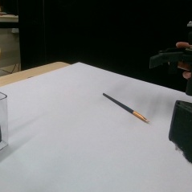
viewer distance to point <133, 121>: 0.40 meters
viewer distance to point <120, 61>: 1.37 meters
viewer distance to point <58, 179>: 0.22 meters
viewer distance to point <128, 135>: 0.35 meters
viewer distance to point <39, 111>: 0.35 meters
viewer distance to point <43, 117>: 0.34 meters
